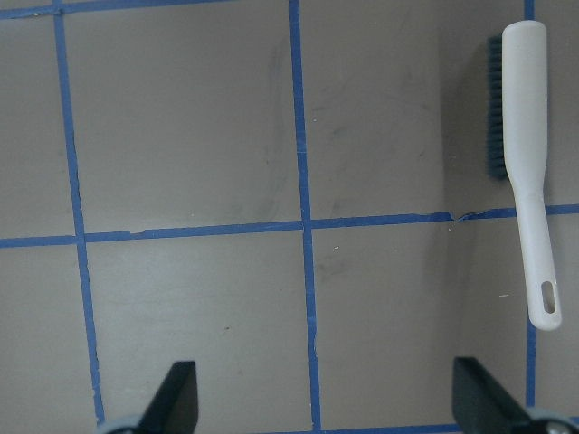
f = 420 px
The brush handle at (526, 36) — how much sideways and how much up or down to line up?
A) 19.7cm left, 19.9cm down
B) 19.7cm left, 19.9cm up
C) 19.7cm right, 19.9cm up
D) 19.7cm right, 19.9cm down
C
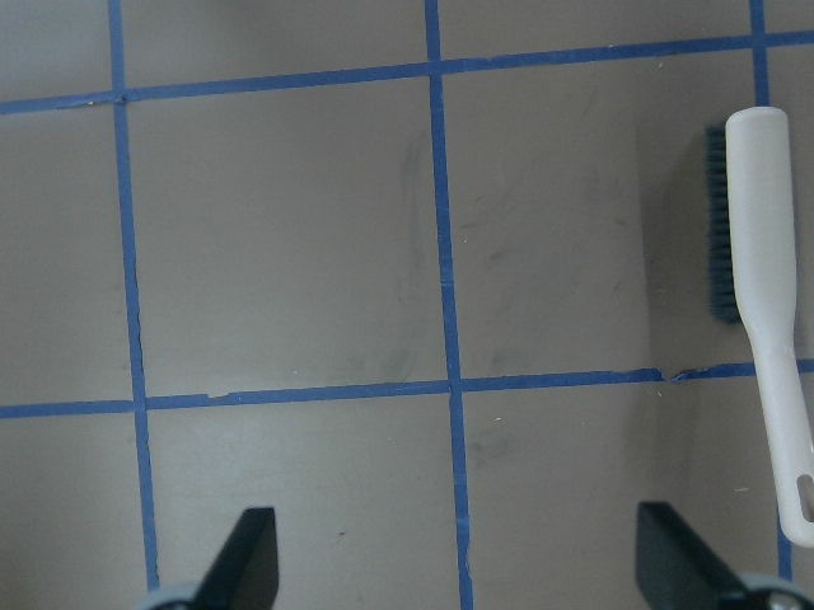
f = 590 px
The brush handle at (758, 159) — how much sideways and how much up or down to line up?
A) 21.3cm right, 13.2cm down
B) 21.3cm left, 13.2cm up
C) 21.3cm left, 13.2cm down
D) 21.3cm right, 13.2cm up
D
